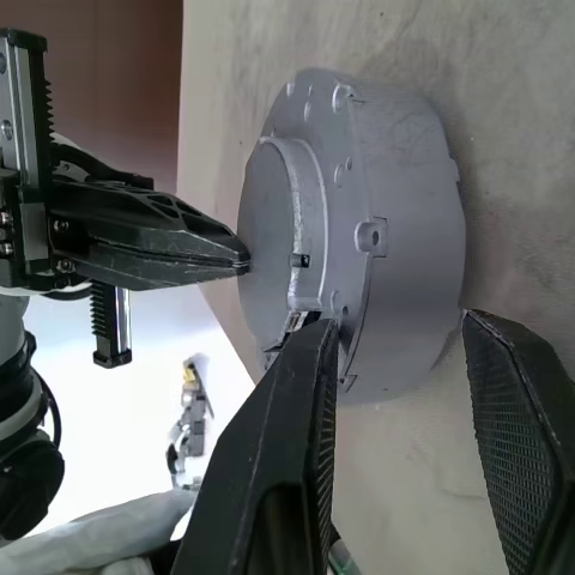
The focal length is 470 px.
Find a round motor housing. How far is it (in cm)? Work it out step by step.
Position in the image: (352, 227)
Endpoints: (339, 380), (365, 81)
Size in pixels = √((365 − 339)² + (380 − 81)²) = 300 px
Real size ≈ 6.5 cm
Distance = focal length × real size / size in pixels = 470 × 6.5 / 300 = 10.2 cm
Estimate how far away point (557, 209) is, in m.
0.091
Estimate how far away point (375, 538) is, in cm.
16.7
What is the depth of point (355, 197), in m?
0.094
